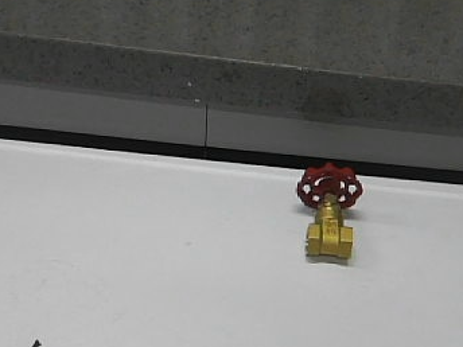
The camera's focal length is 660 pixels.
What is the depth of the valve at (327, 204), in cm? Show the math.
Real size ≈ 7.4 cm
Edges: (322, 255), (332, 164)
Size in the image = √((332 − 322)² + (255 − 164)²) = 92 px
Distance = focal length × real size ÷ size in the image = 660 × 7.4 ÷ 92 = 53.1 cm
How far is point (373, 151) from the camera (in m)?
0.59
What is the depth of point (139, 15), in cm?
57.5
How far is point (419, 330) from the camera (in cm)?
46.1
